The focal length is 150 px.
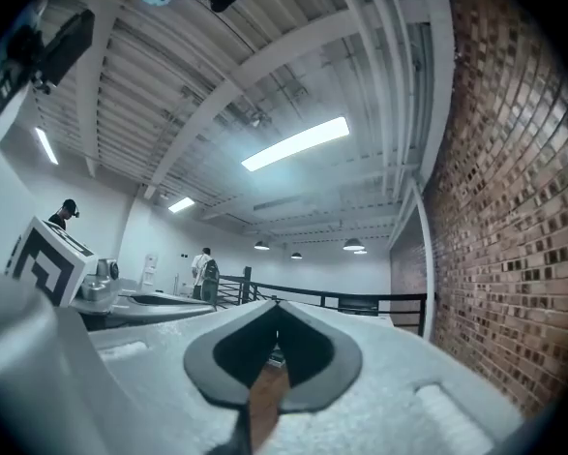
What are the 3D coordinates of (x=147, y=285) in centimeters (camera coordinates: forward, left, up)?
(283.1, 359.2, -152.7)

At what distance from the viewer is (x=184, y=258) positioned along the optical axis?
13.113ft

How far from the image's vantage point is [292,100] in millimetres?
1352

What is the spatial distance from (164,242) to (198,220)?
134.3 centimetres

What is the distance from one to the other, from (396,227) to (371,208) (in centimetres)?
88.4

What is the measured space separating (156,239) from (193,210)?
151.2cm

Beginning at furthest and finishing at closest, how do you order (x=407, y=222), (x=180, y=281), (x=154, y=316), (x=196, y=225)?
1. (x=196, y=225)
2. (x=180, y=281)
3. (x=407, y=222)
4. (x=154, y=316)

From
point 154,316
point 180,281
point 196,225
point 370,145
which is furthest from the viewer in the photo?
point 196,225

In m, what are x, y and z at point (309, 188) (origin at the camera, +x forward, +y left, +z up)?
(2.535, -0.448, 0.695)

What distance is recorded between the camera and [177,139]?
1.559 metres

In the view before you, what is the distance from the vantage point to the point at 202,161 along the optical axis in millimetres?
2382

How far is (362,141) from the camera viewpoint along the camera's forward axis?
1.811 metres

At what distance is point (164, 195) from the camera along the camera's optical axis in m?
2.621

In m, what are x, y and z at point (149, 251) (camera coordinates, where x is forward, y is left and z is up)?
(3.136, 3.717, -0.655)

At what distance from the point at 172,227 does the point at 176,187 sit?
1.352 m

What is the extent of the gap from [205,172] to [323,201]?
259.1 cm

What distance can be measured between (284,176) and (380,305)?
7086mm

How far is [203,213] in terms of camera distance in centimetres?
453.9

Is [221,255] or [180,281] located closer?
[180,281]

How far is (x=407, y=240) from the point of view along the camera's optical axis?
2.867 m

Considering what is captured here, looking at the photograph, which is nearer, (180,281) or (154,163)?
(154,163)

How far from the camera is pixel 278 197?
2925mm

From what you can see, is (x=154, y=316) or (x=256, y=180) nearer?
(x=154, y=316)
